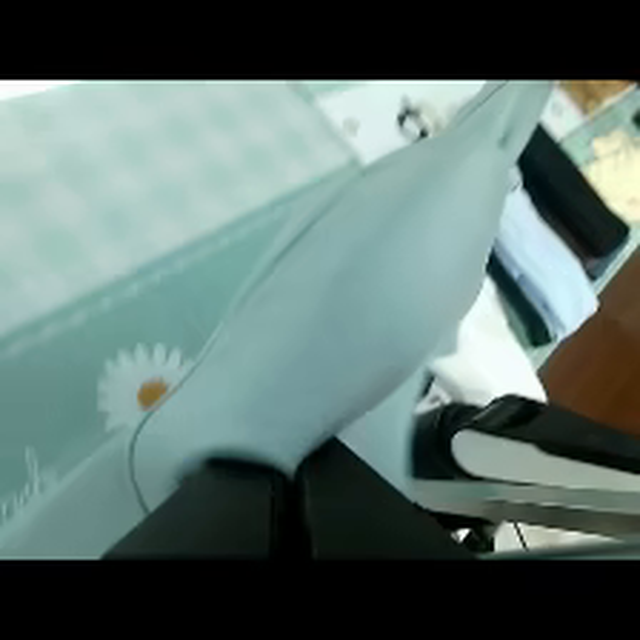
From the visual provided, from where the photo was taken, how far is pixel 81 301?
69.0cm

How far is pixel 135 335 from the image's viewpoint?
27.75 inches

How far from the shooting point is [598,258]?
1190 millimetres

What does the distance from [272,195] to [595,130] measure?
81.5cm

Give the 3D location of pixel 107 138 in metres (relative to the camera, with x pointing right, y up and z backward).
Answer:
(-0.224, 0.226, -0.804)

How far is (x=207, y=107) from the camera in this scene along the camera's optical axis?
35.76 inches

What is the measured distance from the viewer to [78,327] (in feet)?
2.222

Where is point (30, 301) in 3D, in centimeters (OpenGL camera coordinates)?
(-25.9, 2.9, -66.2)

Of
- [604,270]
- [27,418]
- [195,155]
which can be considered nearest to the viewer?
[27,418]

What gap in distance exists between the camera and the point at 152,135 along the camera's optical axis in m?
0.840

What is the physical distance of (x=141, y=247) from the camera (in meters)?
0.753

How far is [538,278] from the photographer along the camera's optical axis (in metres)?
1.041

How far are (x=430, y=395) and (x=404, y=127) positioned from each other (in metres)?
0.471

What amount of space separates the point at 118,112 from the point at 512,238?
23.75 inches

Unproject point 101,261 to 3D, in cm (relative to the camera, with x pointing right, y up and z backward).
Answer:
(-20.6, 7.3, -72.0)

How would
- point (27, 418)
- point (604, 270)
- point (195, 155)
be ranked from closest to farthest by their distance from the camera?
point (27, 418)
point (195, 155)
point (604, 270)

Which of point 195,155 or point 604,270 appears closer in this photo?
point 195,155

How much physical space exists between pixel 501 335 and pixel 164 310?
1.527ft

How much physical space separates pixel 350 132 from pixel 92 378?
56.6cm

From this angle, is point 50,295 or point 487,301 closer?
point 50,295

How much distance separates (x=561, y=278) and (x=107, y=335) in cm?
71.8

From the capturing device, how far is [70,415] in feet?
2.082
